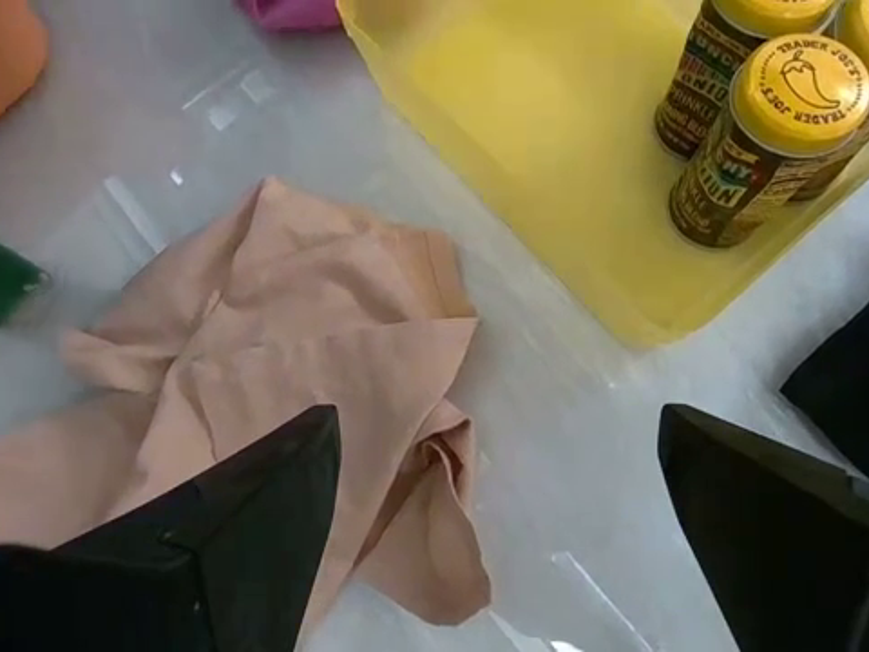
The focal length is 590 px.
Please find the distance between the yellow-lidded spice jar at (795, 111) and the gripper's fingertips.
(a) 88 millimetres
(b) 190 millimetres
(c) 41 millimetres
(b) 190 millimetres
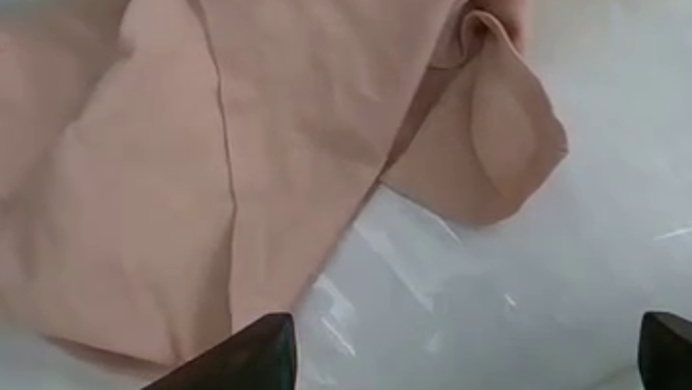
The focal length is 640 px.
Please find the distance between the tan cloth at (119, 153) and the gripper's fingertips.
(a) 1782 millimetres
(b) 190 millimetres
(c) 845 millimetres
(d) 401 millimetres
(b) 190 millimetres
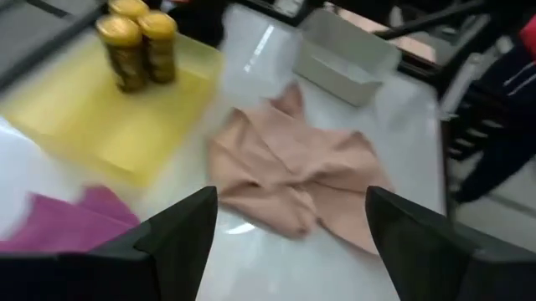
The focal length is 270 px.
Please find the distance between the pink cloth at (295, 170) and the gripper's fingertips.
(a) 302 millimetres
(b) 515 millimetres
(a) 302 millimetres
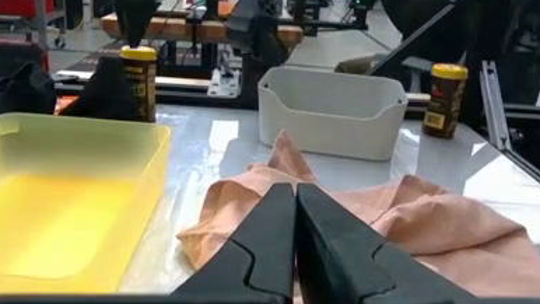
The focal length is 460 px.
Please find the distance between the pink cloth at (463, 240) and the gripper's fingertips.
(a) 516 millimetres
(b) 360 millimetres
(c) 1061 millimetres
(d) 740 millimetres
(b) 360 millimetres
